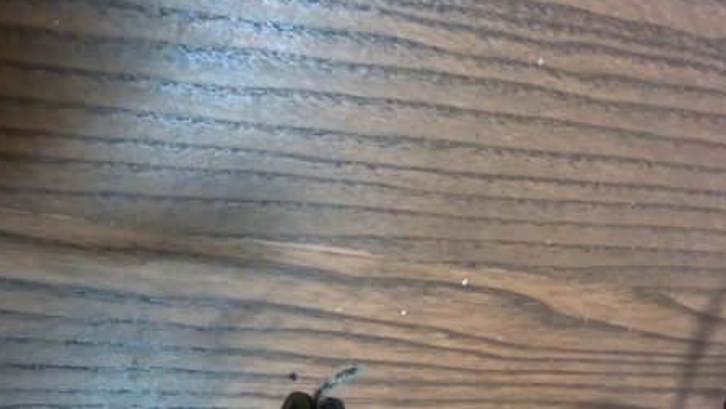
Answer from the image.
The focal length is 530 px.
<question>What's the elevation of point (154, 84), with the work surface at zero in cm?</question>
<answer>0.0 cm.</answer>
